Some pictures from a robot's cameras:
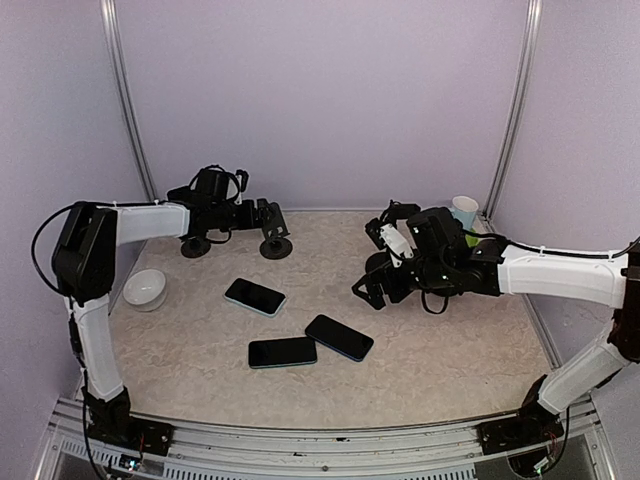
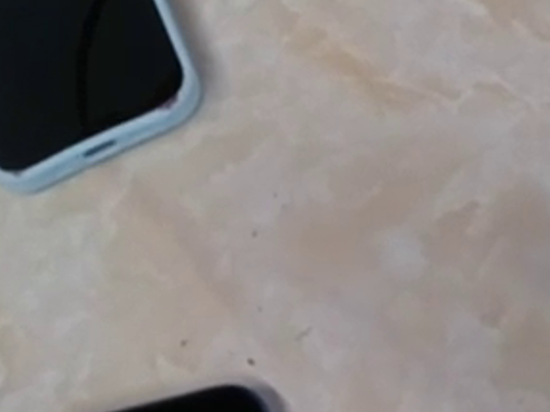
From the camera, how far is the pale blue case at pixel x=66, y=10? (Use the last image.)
about 13.5 inches
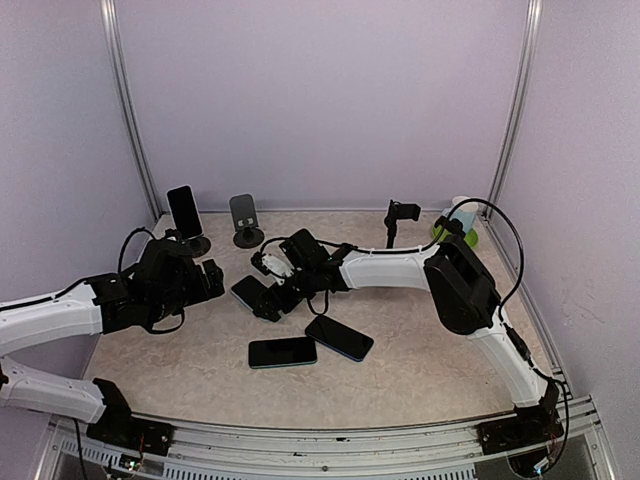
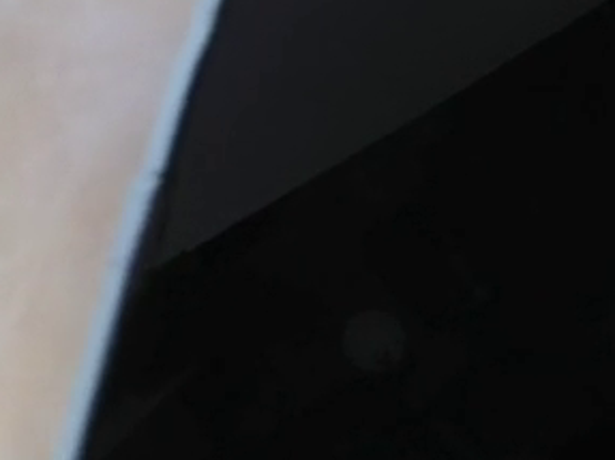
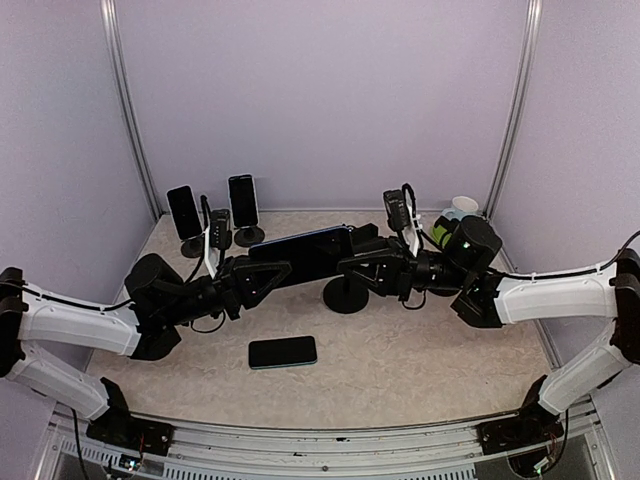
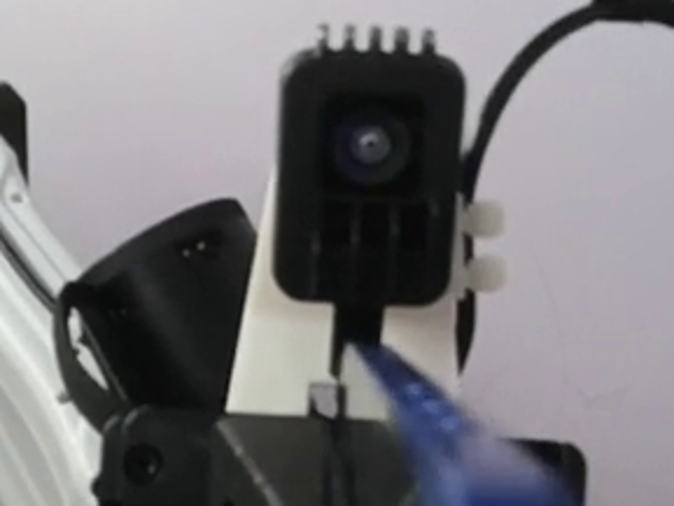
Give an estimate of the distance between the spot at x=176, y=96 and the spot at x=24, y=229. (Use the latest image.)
about 11.1 inches
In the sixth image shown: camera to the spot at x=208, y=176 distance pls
about 28.2 inches
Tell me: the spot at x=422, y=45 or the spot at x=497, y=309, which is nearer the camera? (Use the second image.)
the spot at x=497, y=309
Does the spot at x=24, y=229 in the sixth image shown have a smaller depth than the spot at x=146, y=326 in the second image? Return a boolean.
false
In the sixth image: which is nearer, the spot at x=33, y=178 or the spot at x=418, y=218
the spot at x=418, y=218
